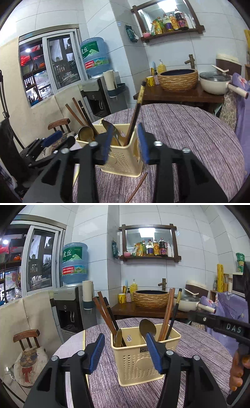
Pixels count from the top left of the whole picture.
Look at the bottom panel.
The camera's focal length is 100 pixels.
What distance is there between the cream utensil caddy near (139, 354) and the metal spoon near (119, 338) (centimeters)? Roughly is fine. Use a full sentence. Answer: The cream utensil caddy near (139, 354) and the metal spoon near (119, 338) sit about 5 cm from each other.
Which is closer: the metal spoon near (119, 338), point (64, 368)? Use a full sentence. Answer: Between point (64, 368) and the metal spoon near (119, 338), the nearer to the camera turns out to be point (64, 368).
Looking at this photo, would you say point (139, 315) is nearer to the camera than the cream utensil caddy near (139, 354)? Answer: No.
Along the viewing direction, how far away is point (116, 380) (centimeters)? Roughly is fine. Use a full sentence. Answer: Seen from the camera, point (116, 380) lies at a depth of 22 cm.
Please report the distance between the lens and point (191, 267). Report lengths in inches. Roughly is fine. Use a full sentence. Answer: Measured from the camera, point (191, 267) is 37 in away.
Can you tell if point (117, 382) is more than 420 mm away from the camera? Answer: No.
